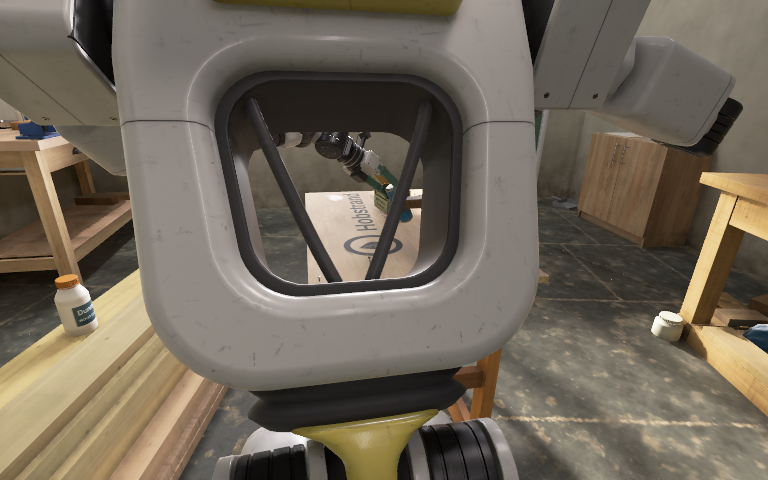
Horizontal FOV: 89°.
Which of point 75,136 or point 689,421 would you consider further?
point 689,421

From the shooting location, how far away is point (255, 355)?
0.302m

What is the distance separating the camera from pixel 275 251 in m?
2.895

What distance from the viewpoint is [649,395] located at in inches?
62.91

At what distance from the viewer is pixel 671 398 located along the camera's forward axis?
5.199 ft

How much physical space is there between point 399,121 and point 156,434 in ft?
4.151

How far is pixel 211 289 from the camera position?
305mm

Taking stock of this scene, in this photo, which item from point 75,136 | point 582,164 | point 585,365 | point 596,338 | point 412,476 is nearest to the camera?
point 412,476

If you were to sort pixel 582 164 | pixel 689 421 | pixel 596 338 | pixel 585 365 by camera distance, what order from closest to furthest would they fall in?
pixel 689 421, pixel 585 365, pixel 596 338, pixel 582 164

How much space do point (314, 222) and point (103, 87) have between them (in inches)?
38.42

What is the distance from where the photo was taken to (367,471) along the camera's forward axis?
0.987ft

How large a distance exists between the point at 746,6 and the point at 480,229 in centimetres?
364.5

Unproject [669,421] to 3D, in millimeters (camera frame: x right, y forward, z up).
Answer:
(1082, 1474, -688)

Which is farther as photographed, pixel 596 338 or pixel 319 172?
pixel 319 172

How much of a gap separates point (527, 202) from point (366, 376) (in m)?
0.217

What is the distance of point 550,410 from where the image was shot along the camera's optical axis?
151.4 centimetres

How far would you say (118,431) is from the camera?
1096 millimetres

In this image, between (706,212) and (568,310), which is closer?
(568,310)

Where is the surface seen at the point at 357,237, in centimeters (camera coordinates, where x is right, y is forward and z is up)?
(-8.4, 123.1, 0.8)

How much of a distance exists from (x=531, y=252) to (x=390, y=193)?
786 mm

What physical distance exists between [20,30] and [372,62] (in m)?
0.294

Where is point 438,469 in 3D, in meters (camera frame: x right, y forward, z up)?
(0.048, 0.345, -0.203)

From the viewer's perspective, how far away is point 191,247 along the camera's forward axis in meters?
0.309
